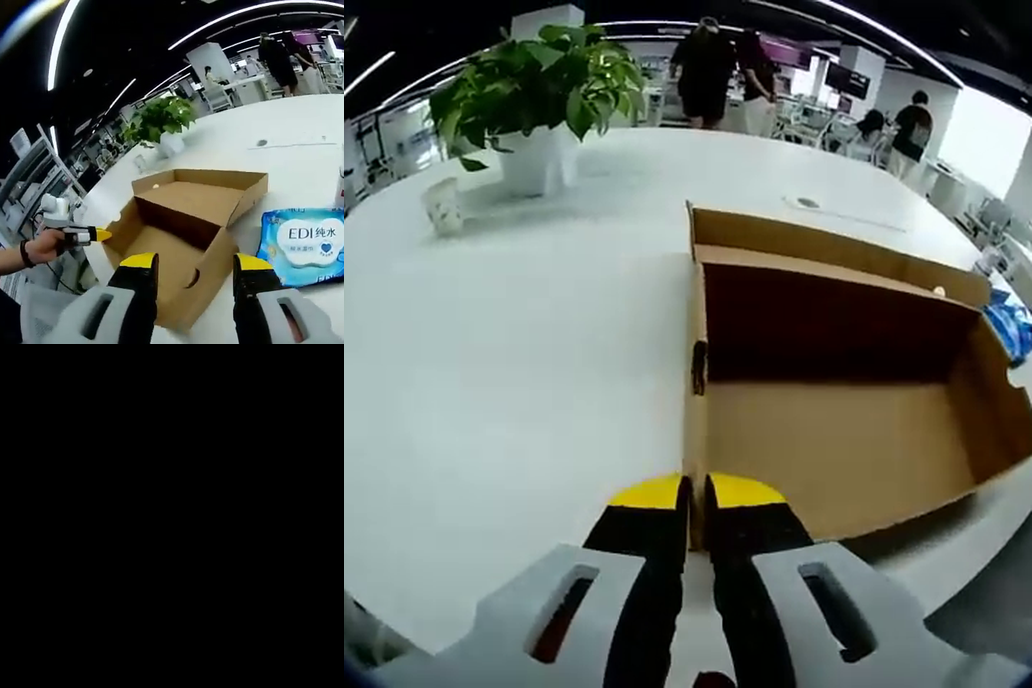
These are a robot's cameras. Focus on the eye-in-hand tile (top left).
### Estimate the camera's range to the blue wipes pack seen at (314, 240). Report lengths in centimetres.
~11.4 cm

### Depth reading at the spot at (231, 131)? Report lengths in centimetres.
~63.1 cm

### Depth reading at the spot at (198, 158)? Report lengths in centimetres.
~57.8 cm

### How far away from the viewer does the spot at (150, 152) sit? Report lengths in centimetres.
~111.0 cm

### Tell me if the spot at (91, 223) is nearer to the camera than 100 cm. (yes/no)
Yes

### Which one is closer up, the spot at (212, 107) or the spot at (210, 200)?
The spot at (210, 200)

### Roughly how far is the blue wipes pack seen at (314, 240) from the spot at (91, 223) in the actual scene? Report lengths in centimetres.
~88.1 cm

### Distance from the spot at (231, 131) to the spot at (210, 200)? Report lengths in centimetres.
~45.6 cm

